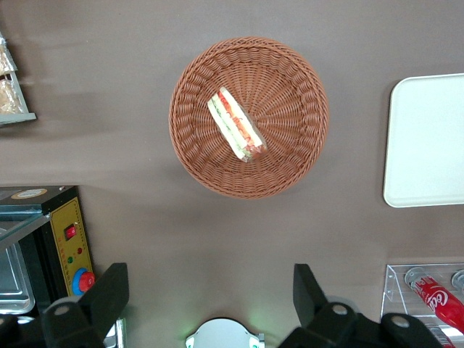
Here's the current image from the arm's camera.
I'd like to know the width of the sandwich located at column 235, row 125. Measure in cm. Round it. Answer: 5 cm
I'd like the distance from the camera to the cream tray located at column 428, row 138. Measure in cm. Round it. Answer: 56 cm
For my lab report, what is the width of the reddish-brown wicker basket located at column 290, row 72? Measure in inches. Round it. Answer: 11 in
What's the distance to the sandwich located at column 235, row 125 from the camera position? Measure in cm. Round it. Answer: 48 cm
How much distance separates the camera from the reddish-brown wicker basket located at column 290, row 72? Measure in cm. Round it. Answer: 51 cm
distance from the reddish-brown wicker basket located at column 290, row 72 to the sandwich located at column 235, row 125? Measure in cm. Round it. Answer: 15 cm
